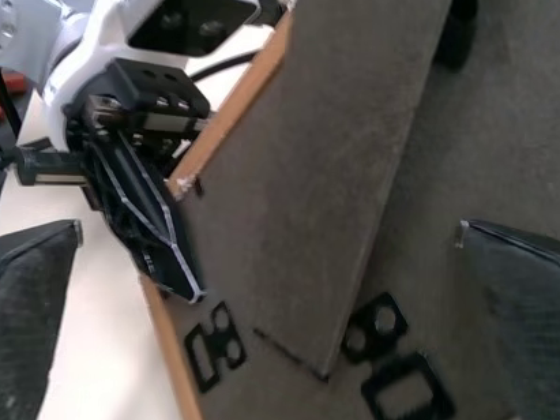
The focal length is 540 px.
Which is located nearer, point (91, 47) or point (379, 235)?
point (379, 235)

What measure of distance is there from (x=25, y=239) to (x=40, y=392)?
23mm

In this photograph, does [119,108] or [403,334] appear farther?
[119,108]

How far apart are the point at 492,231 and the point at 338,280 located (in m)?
0.044

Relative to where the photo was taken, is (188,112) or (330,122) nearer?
(330,122)

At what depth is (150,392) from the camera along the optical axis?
221 millimetres

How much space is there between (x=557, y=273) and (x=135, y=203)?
14.2 cm

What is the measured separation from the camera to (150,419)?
0.213 meters

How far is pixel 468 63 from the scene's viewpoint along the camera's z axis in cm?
11.2

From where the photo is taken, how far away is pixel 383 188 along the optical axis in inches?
4.64

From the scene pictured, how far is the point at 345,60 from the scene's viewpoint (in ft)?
0.410

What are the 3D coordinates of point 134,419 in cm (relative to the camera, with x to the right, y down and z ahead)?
(-5.8, 8.4, 21.4)

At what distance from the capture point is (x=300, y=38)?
13.9 cm

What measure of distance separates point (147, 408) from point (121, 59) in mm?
140

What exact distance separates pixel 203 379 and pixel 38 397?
97 mm

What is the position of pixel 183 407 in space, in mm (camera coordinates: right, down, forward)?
(-32, 65, 178)

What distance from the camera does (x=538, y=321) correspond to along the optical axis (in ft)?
0.265

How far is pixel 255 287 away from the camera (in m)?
0.153

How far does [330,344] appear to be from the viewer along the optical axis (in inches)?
5.13

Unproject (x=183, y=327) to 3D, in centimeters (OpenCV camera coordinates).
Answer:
(-3.3, 3.9, 18.0)

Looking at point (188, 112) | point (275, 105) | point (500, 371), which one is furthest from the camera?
point (188, 112)

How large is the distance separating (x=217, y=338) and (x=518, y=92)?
0.109 meters

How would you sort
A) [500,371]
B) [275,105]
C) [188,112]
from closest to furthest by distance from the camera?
[500,371] < [275,105] < [188,112]
